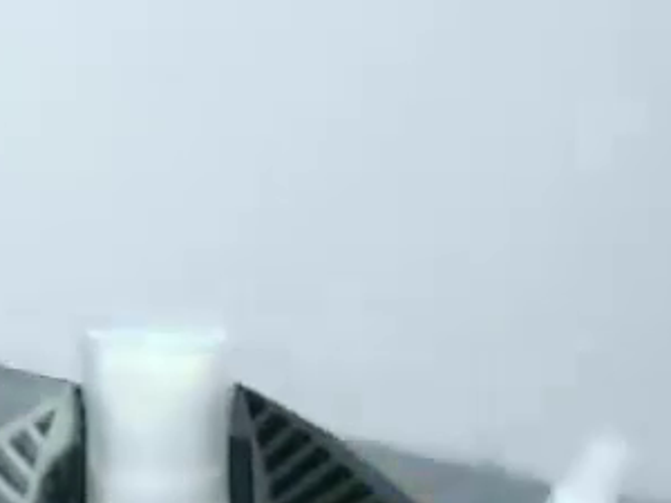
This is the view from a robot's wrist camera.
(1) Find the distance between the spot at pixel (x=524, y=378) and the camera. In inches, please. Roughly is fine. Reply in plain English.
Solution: The camera is separated from the spot at pixel (x=524, y=378) by 23 inches.
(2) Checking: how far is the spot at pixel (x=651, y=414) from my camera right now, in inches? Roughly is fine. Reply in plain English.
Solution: The distance from the camera to the spot at pixel (x=651, y=414) is 24 inches.
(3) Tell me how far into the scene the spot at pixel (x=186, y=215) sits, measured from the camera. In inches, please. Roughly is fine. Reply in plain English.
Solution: From the lens, the spot at pixel (x=186, y=215) is about 21 inches away.
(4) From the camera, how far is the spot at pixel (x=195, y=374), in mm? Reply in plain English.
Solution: The distance between the lens and the spot at pixel (x=195, y=374) is 122 millimeters.
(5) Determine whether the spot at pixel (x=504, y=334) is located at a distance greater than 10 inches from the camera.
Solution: Yes.
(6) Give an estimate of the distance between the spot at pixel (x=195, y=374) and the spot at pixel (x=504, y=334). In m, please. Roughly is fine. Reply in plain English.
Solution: The segment joining the spot at pixel (x=195, y=374) and the spot at pixel (x=504, y=334) has a length of 0.47 meters.
